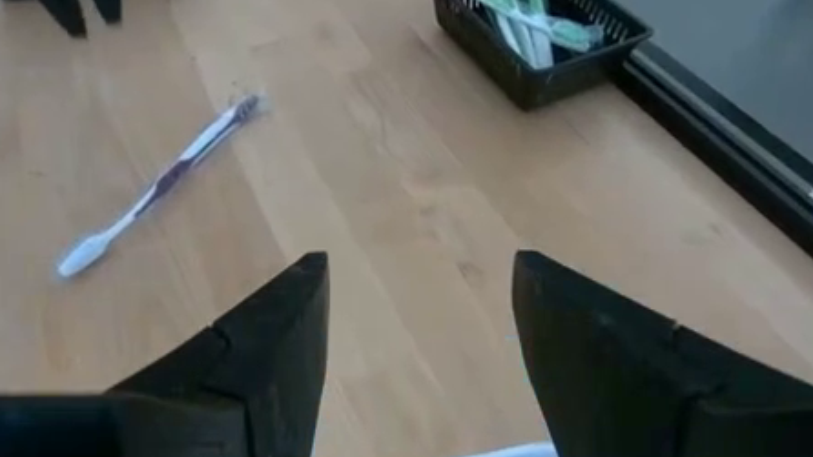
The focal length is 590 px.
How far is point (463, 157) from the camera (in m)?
0.42
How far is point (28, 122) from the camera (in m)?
0.44
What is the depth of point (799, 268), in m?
0.36
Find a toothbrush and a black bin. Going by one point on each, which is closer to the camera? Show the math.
Toothbrush: pixel (93, 244), depth ≈ 36.1 cm
Black bin: pixel (535, 88), depth ≈ 42.9 cm
Comparison: 36.1 < 42.9
Answer: toothbrush
